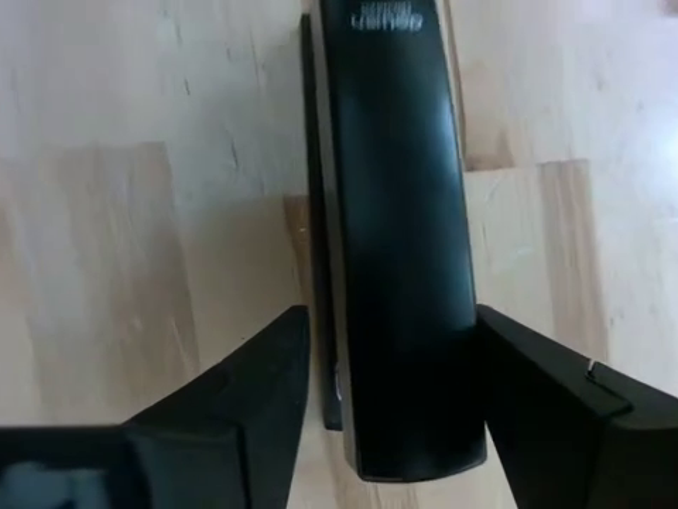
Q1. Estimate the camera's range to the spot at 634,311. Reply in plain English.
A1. Maybe 15.6 cm.

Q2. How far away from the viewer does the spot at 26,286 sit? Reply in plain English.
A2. 13.0 cm from the camera.

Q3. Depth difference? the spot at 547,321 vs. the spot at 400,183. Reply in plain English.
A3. Depth difference is 5.9 cm.

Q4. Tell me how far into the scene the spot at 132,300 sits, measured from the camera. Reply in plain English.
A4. It's roughly 13.4 cm from the lens.

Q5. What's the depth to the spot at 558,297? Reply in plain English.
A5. It's roughly 15.1 cm from the lens.

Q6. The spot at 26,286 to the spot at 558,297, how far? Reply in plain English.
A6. Close to 16.2 cm.

